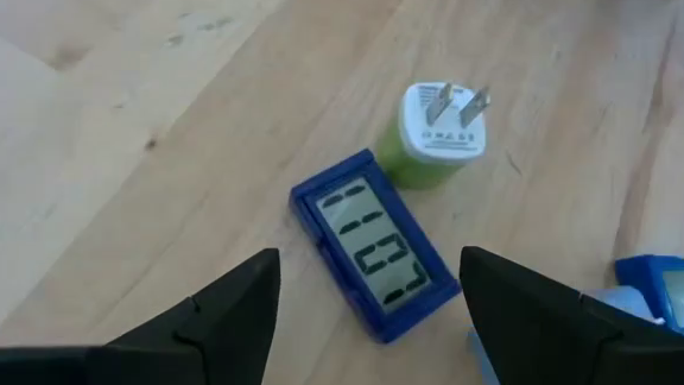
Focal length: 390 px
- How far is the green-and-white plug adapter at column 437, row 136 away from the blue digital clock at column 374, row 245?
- roughly 4.3 centimetres
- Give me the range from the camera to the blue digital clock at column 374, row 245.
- roughly 13.6 centimetres
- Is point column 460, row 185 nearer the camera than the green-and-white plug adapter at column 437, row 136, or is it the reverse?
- the green-and-white plug adapter at column 437, row 136
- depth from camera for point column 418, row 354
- roughly 14.1 centimetres
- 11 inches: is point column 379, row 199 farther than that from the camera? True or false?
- false
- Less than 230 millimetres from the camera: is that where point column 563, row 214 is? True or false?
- true
